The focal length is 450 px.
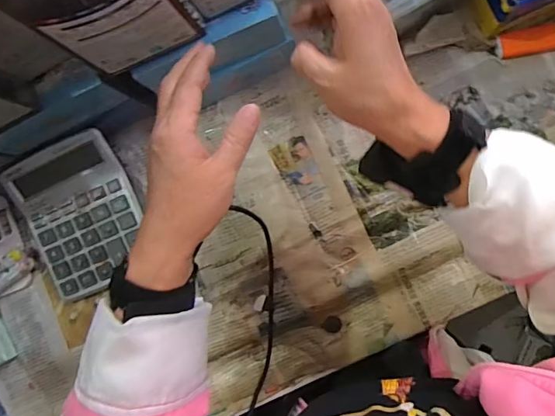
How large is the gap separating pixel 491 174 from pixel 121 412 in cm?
28.1

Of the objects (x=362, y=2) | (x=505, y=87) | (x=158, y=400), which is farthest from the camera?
(x=505, y=87)

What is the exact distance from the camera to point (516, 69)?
464mm

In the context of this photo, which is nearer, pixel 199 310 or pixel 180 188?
pixel 180 188

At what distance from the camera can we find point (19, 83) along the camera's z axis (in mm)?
434

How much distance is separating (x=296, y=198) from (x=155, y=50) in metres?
0.206

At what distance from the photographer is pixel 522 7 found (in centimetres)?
40.3

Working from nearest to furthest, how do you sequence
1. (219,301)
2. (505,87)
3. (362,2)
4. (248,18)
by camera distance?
(362,2) < (248,18) < (505,87) < (219,301)

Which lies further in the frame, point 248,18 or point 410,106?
point 248,18

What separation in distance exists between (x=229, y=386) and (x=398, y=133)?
37.6cm

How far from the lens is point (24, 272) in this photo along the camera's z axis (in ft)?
1.801

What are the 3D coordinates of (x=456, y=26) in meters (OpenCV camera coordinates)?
(0.189, -0.191, 0.464)

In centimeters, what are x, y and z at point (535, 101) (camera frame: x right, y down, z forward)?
(26.9, -11.0, 45.3)

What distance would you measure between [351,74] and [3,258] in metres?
0.470

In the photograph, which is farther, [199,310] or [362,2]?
[199,310]

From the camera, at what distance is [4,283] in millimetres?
550

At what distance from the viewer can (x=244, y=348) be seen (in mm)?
548

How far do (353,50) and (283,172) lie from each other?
23.3 centimetres

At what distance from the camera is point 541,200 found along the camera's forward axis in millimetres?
271

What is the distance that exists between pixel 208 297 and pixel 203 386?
17.4cm

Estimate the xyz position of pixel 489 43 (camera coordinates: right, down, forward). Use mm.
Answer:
(225, -173, 464)

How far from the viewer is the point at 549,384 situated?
0.774 ft

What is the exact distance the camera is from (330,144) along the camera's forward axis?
1.629ft
